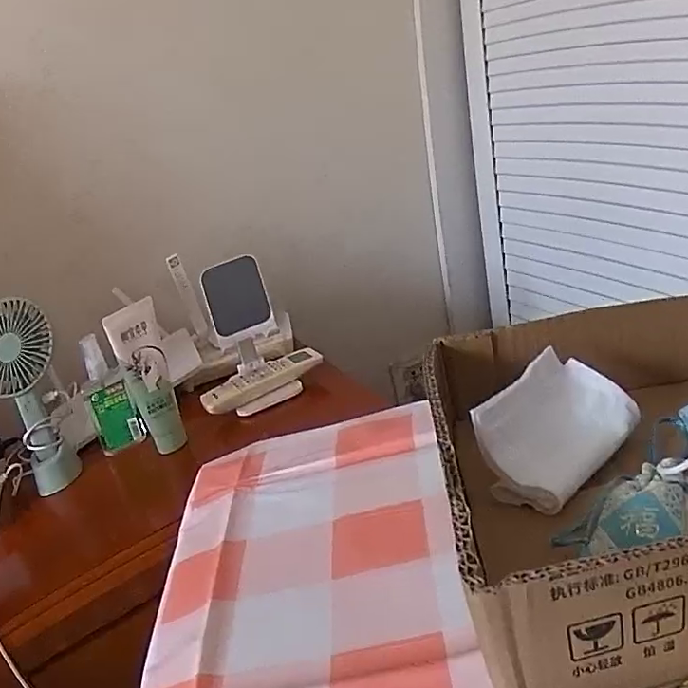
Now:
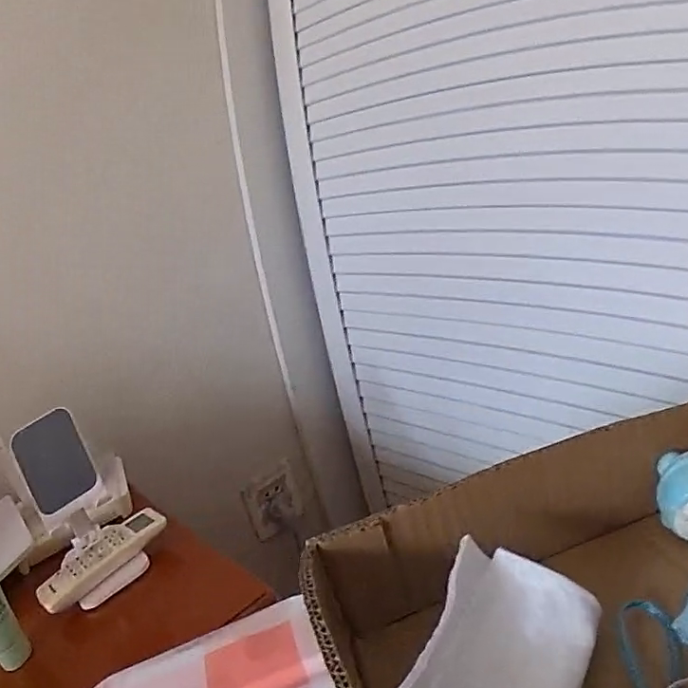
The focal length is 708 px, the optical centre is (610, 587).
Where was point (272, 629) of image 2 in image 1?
[396, 418]
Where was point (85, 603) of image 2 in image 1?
[241, 411]
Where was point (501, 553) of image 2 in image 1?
[572, 362]
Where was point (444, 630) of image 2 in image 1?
[516, 389]
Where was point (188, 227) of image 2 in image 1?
[373, 134]
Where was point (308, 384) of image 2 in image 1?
[464, 284]
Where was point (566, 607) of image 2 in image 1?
[612, 406]
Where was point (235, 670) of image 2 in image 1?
[360, 439]
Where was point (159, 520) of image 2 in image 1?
[317, 356]
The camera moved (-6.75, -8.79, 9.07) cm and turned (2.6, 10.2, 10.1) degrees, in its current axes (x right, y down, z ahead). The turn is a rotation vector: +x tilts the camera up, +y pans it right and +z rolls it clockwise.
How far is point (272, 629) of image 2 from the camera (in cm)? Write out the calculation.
Match in image 1: (396, 418)
Lens distortion: too large to triangulate
Estimated depth ~ 36.0 cm
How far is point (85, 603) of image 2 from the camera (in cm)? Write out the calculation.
Match in image 1: (241, 411)
Lens distortion: too large to triangulate
Estimated depth ~ 47.2 cm
